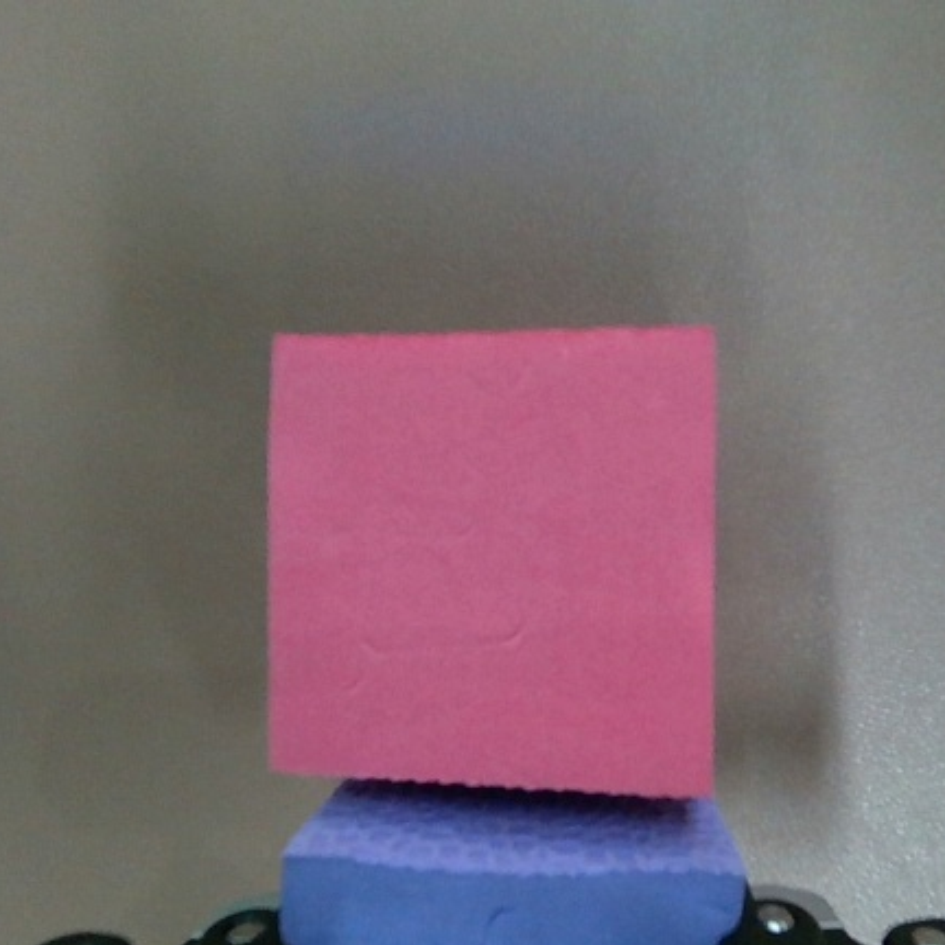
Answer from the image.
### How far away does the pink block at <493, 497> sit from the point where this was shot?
The pink block at <493, 497> is at a depth of 106 millimetres.

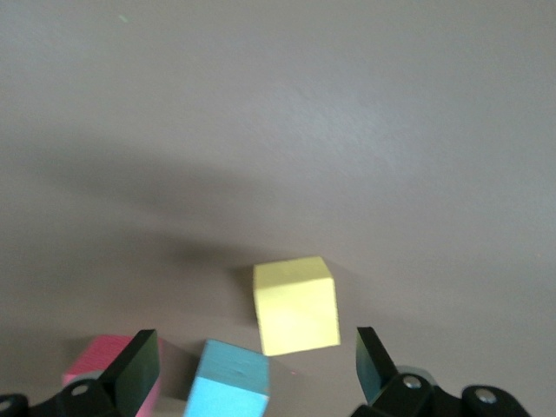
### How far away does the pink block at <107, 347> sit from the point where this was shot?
The pink block at <107, 347> is at a depth of 299 millimetres.

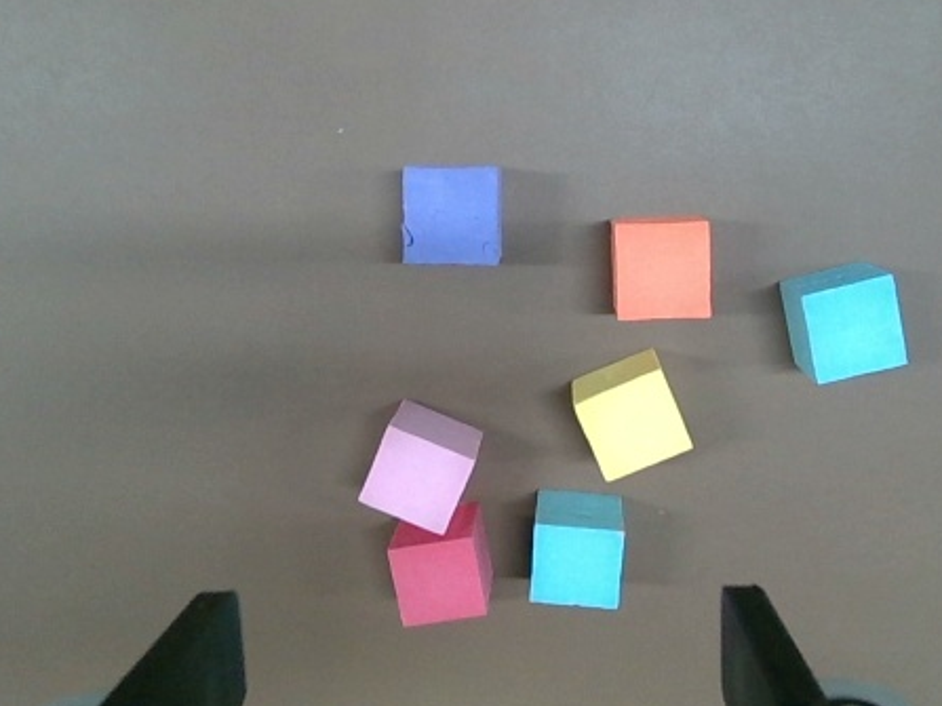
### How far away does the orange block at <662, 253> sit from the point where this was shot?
The orange block at <662, 253> is at a depth of 508 millimetres.

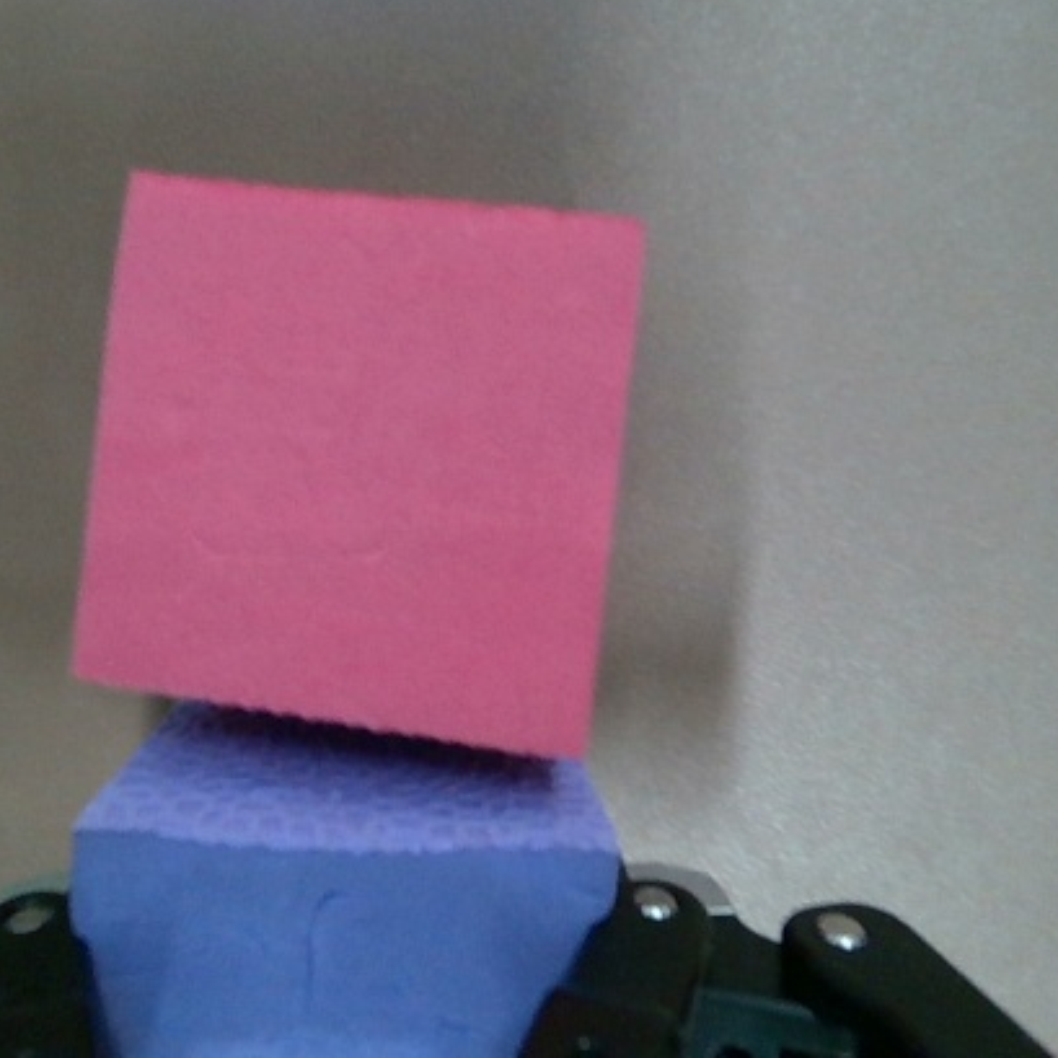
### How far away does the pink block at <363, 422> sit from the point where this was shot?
The pink block at <363, 422> is at a depth of 107 millimetres.

